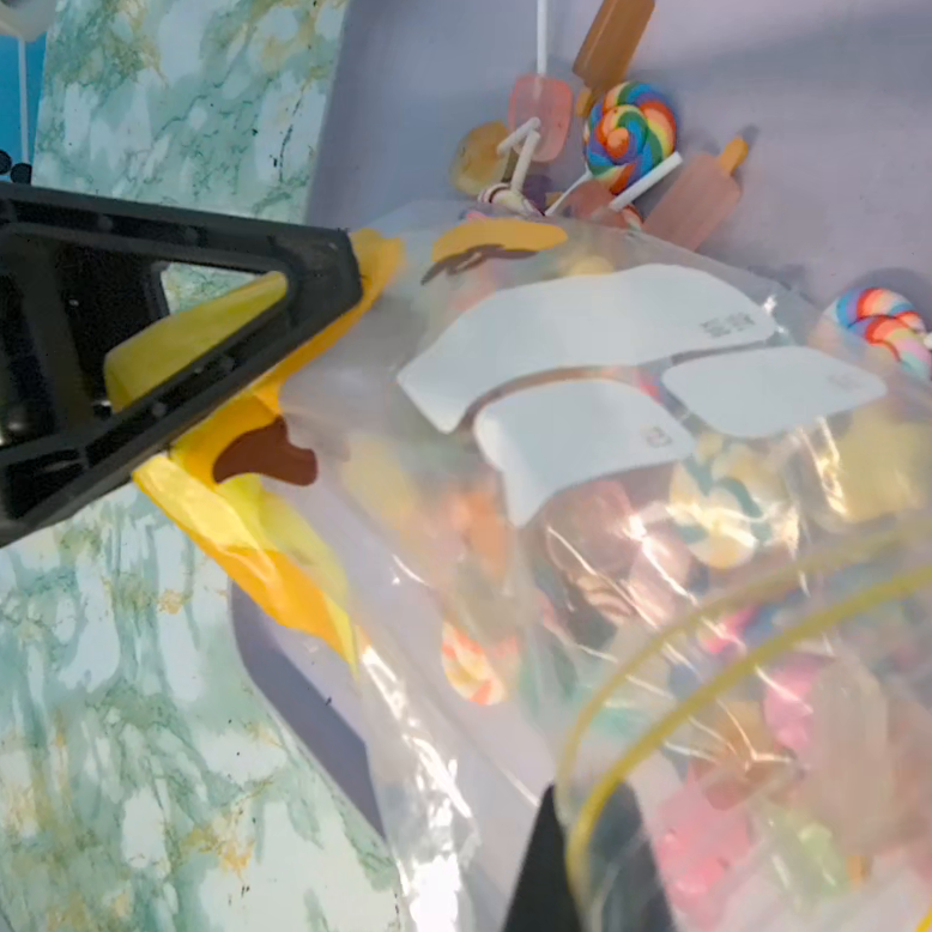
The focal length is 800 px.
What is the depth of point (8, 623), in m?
0.518
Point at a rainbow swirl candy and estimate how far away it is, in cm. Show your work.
Location: (630, 123)
Edge pixels: (586, 163), (668, 101)
Size in pixels = √((668 - 586)² + (163 - 101)²) = 103 px
Actual size ≈ 2.7 cm
Depth = focal length · actual size / size in pixels = 800 · 2.7 / 103 = 21.0 cm
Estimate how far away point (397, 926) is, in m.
0.267
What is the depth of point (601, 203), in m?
0.214
